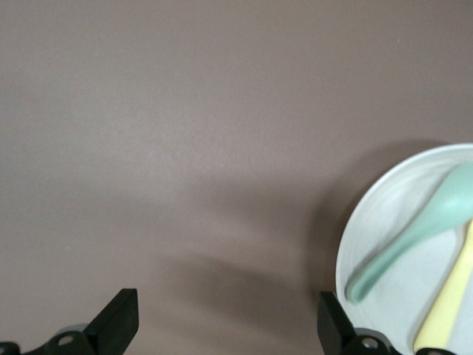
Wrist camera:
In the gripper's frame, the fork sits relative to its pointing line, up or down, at 58 mm down.
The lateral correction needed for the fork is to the right.
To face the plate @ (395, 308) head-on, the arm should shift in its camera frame down.
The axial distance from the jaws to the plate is 91 mm.
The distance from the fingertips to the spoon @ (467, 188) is 204 mm.
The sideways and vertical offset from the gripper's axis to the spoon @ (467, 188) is 180 mm right and 59 mm up.
